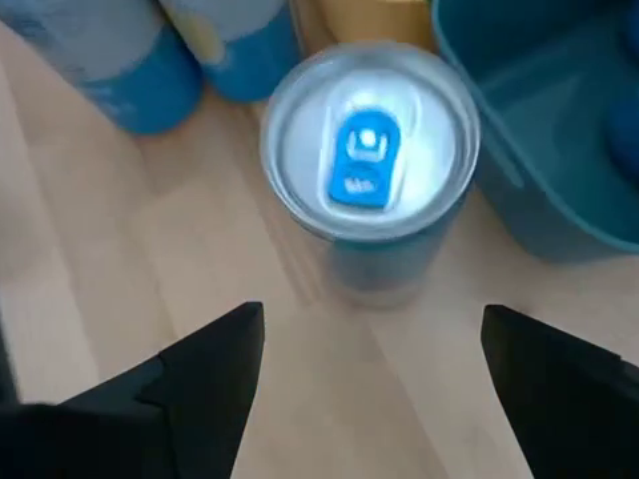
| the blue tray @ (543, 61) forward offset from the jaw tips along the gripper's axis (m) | 0.174 |
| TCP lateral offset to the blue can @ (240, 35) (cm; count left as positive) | 5.6 |
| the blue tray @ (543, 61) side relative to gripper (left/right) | right |
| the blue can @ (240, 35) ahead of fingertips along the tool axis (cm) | 13.7 |
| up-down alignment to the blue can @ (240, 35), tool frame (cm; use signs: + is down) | -7.7 |
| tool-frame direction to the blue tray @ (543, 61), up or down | up |
